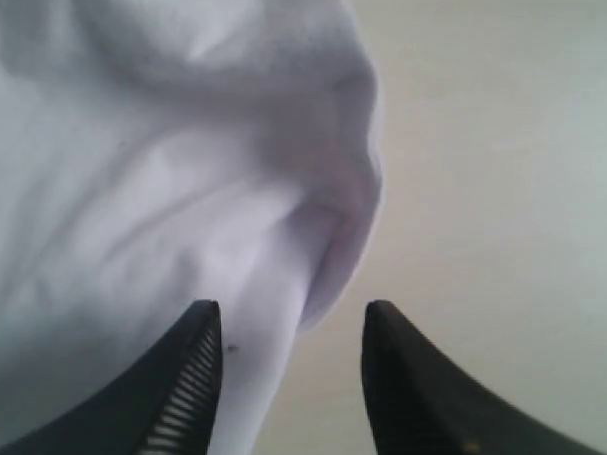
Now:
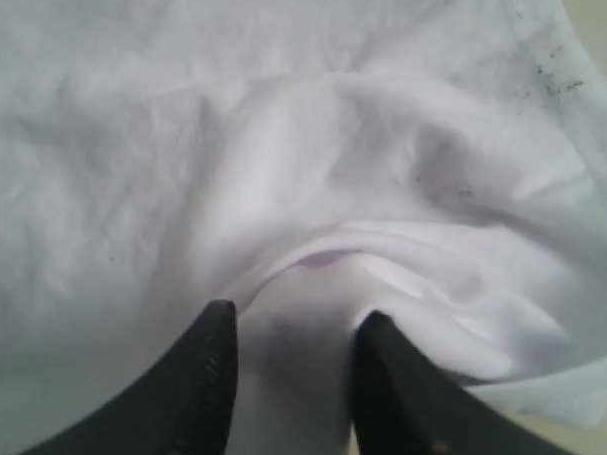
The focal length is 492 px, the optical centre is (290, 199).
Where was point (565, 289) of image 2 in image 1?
[246, 169]
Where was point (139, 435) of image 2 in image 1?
on the gripper
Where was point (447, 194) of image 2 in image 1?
[120, 81]
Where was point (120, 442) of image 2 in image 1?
on the gripper
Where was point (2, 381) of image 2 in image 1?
out of view
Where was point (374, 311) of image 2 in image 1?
on the gripper
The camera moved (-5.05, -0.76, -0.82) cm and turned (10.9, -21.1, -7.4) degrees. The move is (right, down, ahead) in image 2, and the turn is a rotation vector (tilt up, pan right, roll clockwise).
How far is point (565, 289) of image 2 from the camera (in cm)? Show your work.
Match in image 1: (246, 169)
Lens distortion: small
Corrected for the turn = (246, 169) rotated by (-10.9, 21.1, 7.4) degrees = (430, 271)
Parallax in x = 430 - 565 = -135 px
Pixels from centre = 430 - 290 = 140 px
Depth = (focal length * move right - pixels from centre * move ahead) / parallax = (492 * (-5.05) - 140 * (-0.82)) / (-135) = (-2484.6 - (-114.8)) / (-135) = -2369.8 / (-135) = 17.6 cm
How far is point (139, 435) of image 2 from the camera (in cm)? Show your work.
Match in image 1: it moves with the camera, so can't triangulate
Depth: about 6.5 cm
